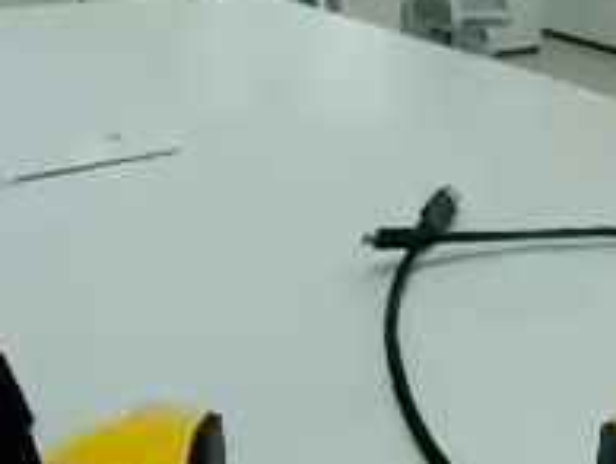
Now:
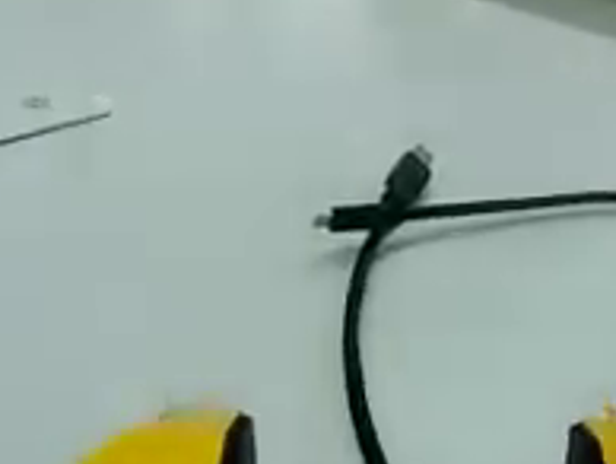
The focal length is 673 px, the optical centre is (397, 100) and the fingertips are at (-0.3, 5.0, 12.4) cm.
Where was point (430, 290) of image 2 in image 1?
[463, 301]
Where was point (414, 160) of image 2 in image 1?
[444, 196]
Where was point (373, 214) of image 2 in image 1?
[410, 236]
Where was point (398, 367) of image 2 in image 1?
[438, 362]
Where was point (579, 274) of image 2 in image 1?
[588, 292]
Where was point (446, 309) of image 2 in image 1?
[472, 315]
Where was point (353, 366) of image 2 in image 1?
[395, 360]
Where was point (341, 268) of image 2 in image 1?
[381, 280]
